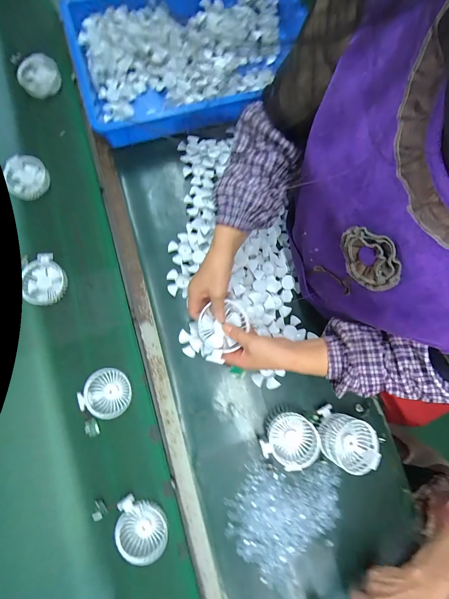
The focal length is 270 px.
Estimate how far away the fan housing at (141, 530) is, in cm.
49.8
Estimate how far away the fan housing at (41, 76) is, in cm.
65.8
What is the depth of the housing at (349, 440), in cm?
51.2
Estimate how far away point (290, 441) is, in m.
0.492
